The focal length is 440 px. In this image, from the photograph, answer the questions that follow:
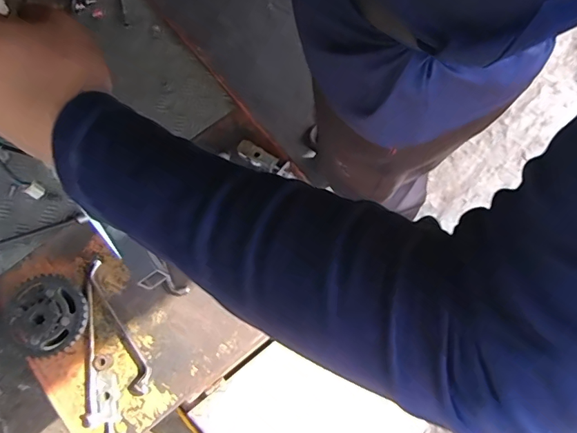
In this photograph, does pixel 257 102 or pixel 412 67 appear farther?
pixel 257 102

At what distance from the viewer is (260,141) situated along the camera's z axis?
0.88 m

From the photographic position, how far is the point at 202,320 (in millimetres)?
794

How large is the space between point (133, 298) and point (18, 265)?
229mm

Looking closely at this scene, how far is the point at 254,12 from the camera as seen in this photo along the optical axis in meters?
1.47

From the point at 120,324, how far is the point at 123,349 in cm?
4.5

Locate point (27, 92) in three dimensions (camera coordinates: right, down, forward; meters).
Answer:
(-0.133, -0.063, 0.224)

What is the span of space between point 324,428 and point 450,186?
2.502 ft

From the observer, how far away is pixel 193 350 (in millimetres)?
781

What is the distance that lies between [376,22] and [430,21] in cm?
5.7

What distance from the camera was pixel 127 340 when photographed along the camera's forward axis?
78.2cm

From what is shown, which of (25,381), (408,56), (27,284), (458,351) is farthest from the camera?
(25,381)

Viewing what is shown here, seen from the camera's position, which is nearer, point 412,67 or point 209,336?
point 412,67

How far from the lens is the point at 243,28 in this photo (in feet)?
4.79

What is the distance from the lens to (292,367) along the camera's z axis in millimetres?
1042

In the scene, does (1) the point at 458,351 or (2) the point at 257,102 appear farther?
(2) the point at 257,102

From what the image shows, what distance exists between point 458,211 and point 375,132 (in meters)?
0.95

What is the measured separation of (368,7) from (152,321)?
645 millimetres

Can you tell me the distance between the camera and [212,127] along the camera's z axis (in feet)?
2.89

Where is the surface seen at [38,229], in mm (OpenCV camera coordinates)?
(-469, 25, 825)

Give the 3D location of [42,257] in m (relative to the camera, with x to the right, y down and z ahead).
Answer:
(-0.469, 0.078, 0.837)

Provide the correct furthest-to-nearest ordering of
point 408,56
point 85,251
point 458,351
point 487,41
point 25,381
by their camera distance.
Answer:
point 25,381
point 85,251
point 408,56
point 487,41
point 458,351

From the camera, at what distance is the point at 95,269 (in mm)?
794
